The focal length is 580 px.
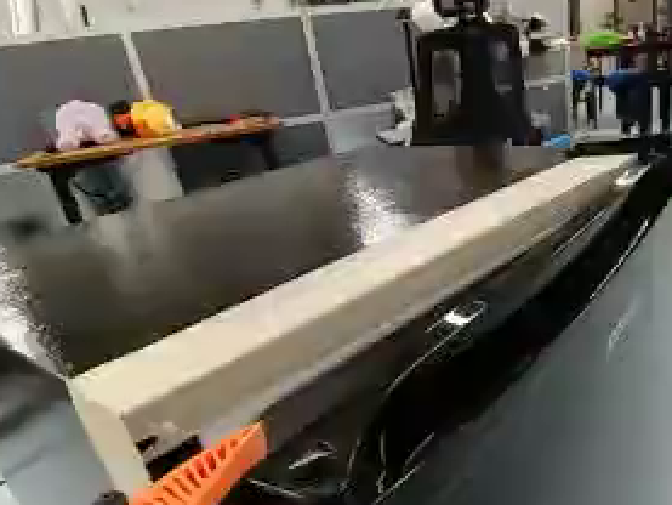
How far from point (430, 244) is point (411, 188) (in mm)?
151

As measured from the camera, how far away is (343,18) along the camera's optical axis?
10.975 feet

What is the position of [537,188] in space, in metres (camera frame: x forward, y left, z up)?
(0.396, -0.141, 0.047)

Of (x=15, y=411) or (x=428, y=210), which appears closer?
(x=15, y=411)

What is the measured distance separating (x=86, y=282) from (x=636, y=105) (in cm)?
468.3

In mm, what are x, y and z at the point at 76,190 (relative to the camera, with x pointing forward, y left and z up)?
(3128, 1144, 267)

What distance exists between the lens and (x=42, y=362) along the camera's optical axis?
271 millimetres

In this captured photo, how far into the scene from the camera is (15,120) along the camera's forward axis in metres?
2.96

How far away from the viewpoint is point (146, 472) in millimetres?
216

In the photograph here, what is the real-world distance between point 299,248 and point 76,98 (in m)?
2.92

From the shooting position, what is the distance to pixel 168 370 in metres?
0.24

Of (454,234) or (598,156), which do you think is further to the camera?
(598,156)

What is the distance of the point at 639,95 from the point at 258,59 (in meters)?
2.83

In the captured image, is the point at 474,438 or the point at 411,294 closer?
the point at 474,438

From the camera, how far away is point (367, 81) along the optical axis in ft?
11.40

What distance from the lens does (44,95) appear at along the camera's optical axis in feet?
9.71

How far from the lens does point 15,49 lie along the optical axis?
113.88 inches
